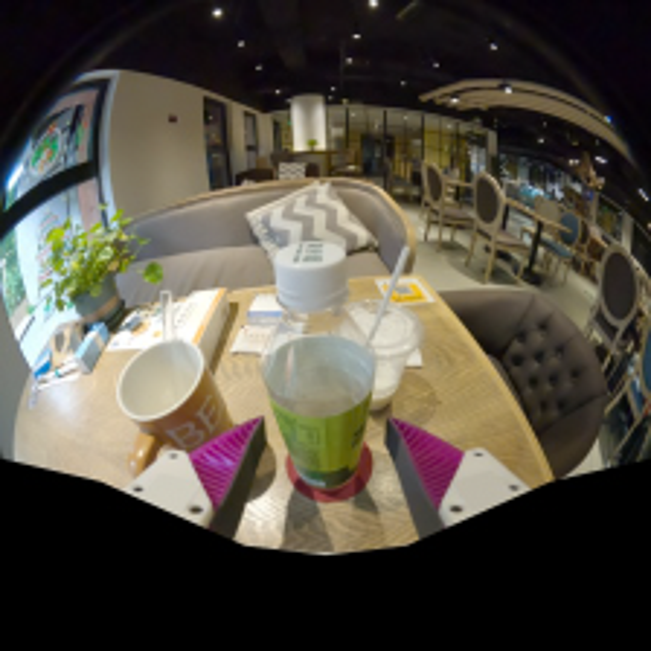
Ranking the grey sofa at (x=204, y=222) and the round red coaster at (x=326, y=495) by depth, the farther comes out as the grey sofa.
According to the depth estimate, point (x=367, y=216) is 46.5 in from the camera.
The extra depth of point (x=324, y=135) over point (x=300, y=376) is 147.2 in.
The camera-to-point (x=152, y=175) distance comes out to 61.0 in.
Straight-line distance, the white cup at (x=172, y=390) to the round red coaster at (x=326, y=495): 7.2 in.
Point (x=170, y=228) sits 48.7 in from the camera.
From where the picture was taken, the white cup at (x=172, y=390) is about 8.3 in away.
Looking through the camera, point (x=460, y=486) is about 2.7 in away.
